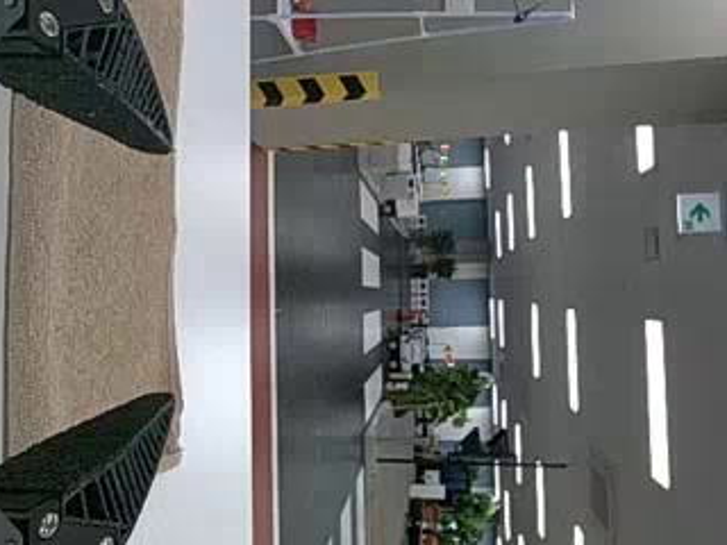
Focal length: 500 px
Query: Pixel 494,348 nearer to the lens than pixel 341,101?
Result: No
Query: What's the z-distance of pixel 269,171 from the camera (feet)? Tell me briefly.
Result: Around 10.5 ft.
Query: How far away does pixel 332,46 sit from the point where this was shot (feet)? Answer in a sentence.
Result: I'd estimate 7.0 ft.
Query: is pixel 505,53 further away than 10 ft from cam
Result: No
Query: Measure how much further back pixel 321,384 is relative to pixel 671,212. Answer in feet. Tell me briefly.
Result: Something like 3.1 ft.
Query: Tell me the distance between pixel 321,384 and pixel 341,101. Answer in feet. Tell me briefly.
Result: 9.3 ft or so.
